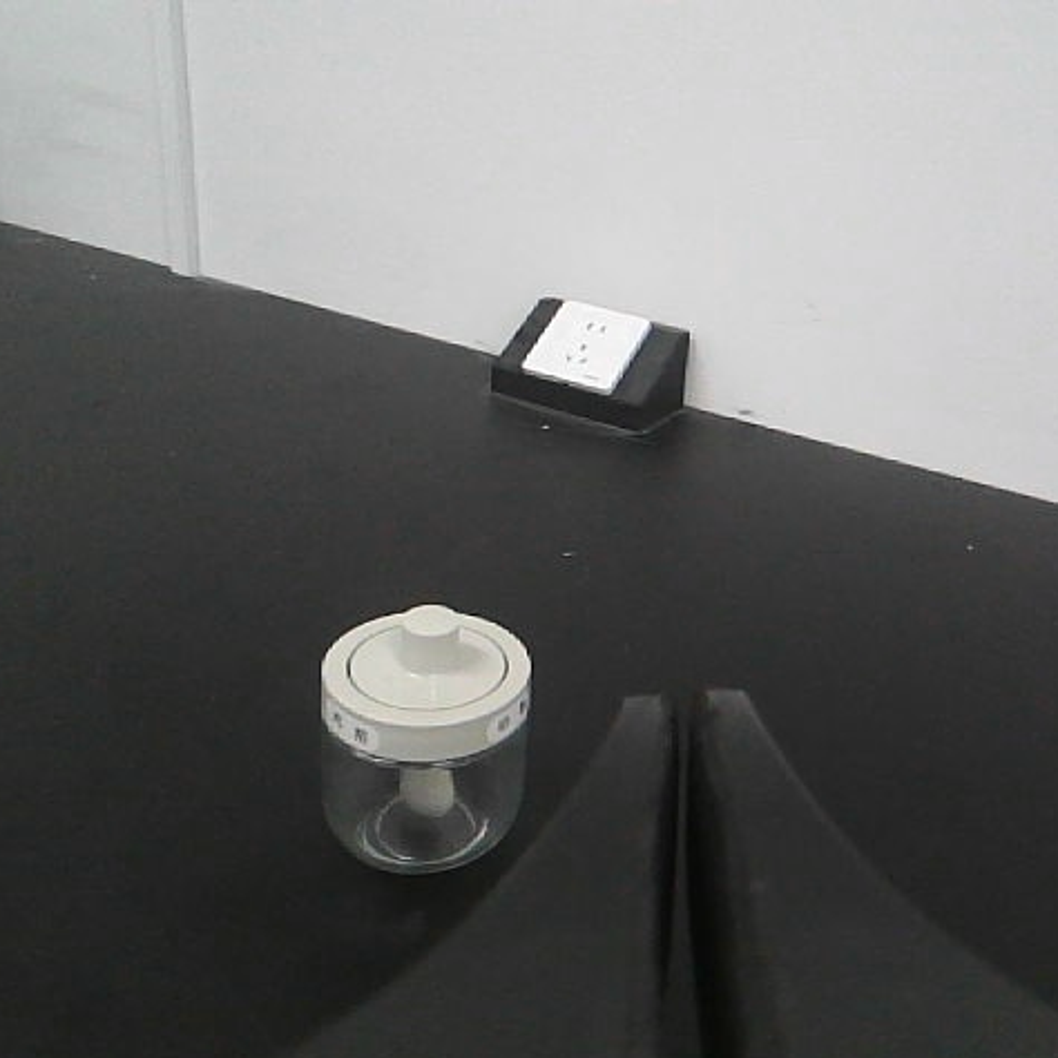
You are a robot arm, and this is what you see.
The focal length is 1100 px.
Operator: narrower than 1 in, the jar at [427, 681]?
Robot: No.
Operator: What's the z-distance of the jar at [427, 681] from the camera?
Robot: 42.6 cm.
